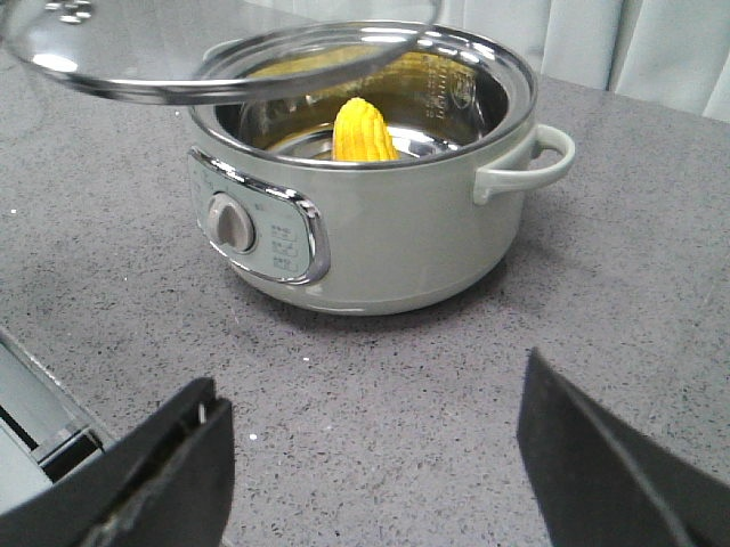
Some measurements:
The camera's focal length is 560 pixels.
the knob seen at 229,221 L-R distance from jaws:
Left: 3 in
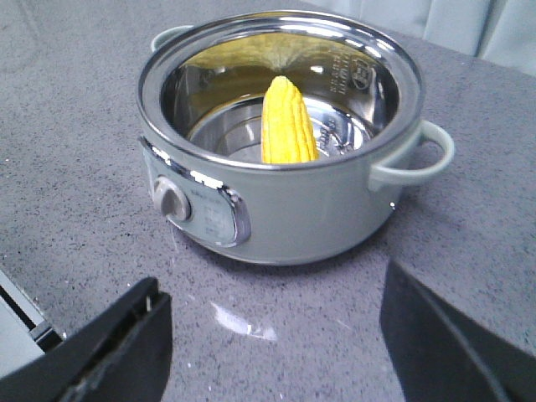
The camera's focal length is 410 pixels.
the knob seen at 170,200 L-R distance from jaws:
Left: 3 in
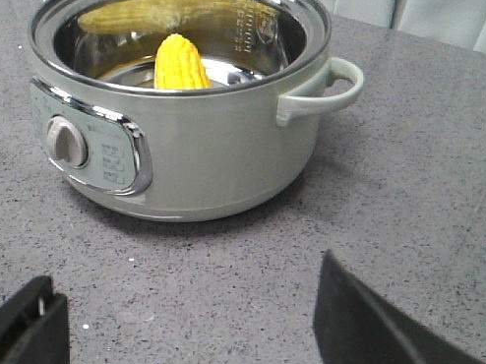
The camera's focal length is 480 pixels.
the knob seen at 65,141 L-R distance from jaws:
Left: 3 in
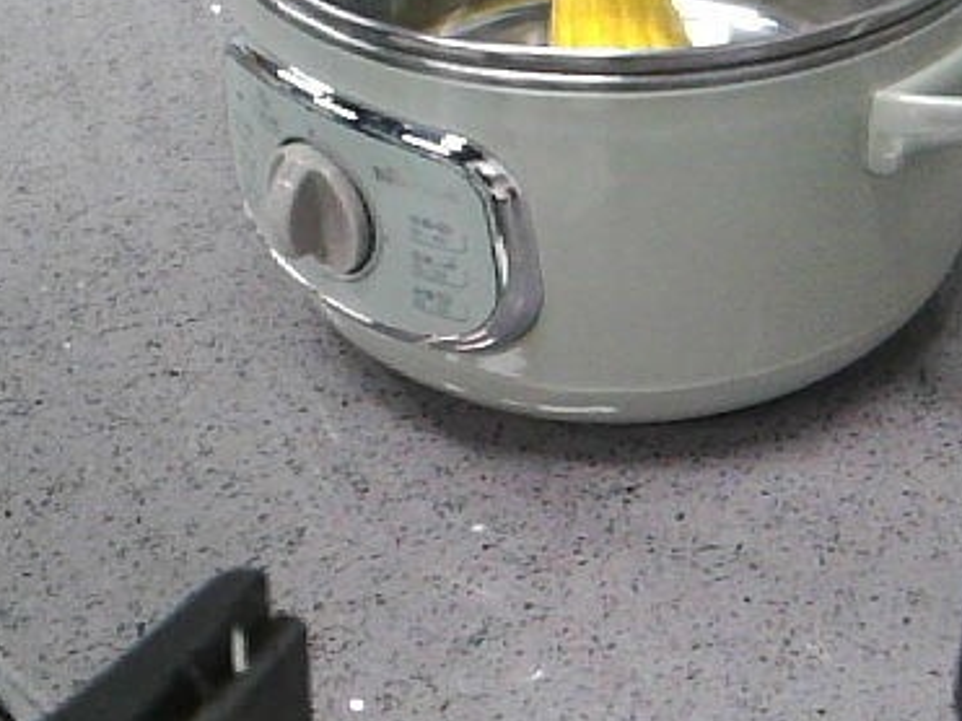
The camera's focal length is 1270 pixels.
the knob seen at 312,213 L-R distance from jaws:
Left: 3 in
